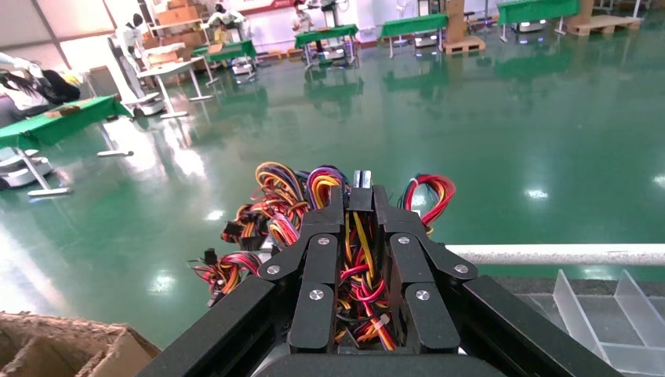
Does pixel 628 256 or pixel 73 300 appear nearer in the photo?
pixel 628 256

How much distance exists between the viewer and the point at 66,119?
10.766 ft

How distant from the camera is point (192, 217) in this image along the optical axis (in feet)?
8.559

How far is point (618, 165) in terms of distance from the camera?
94.75 inches

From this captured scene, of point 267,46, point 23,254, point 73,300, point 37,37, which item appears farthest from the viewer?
point 267,46

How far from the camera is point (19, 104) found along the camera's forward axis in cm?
532.6

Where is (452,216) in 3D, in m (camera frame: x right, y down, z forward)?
(0.788, 0.160, 2.295)

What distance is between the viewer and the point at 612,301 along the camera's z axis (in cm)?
47.3

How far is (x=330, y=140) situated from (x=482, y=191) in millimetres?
1690

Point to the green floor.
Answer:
[510, 126]

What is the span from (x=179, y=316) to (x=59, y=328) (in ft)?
4.812

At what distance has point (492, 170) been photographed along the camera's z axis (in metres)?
2.639

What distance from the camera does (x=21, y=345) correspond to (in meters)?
0.495

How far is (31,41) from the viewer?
6116mm

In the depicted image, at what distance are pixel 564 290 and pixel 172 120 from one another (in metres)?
5.550

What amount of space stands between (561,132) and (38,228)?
4567mm

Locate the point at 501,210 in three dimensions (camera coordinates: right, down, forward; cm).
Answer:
(109.7, 11.6, 225.3)

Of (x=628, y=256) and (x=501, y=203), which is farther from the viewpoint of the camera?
(x=501, y=203)
